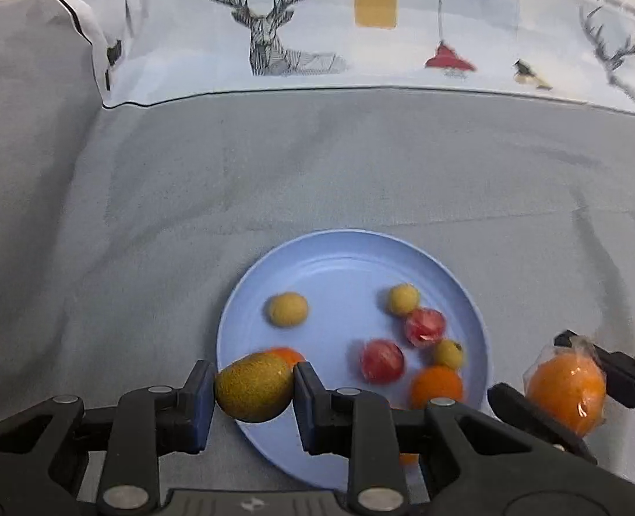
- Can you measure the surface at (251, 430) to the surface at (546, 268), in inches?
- 12.0 inches
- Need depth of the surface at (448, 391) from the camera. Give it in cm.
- 27.5 centimetres
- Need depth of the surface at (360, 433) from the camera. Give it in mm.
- 84 millimetres
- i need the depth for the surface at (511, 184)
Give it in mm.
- 431 millimetres
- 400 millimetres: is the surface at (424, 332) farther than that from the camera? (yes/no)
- no
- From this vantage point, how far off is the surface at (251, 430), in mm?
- 259 millimetres
